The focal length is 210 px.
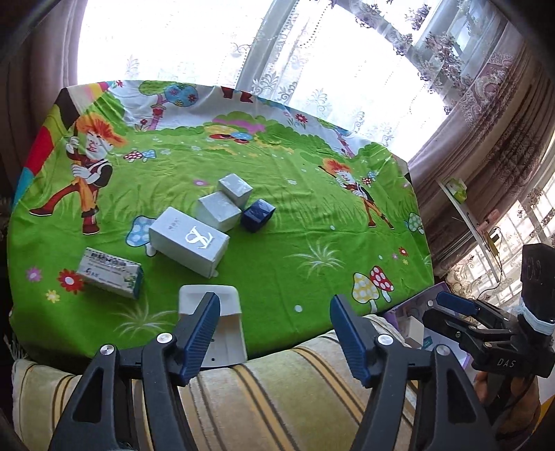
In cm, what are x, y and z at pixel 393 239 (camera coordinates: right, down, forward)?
(28.4, -0.1, 45.4)

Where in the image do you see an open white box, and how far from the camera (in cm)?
(221, 333), 19.6 cm

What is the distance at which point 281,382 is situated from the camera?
152 millimetres

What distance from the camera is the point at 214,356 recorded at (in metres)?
0.18

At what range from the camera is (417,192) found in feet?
3.20

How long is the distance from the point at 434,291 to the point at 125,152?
0.80 m

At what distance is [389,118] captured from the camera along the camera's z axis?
2.485 ft

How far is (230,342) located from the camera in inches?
7.61

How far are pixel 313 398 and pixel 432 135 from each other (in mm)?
1233

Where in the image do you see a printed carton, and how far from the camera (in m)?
(111, 272), 0.169 m

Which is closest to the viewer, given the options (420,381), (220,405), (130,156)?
(420,381)

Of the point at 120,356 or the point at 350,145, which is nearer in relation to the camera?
the point at 120,356

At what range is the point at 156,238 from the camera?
213 mm

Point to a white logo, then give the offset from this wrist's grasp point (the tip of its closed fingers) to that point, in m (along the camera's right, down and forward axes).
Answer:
(189, 241), offset (-0.089, -0.033, 0.083)

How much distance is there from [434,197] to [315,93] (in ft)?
3.59

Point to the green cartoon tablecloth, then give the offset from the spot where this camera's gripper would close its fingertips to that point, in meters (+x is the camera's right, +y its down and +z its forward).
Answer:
[295,249], offset (0.032, -0.020, 0.186)

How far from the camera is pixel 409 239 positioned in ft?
1.55

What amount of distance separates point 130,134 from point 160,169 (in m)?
0.16

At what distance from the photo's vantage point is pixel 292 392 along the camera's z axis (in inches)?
5.57

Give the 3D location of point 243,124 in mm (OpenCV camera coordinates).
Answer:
(-82, -315, 519)

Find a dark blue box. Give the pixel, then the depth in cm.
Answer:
[258, 215], 29.5 cm
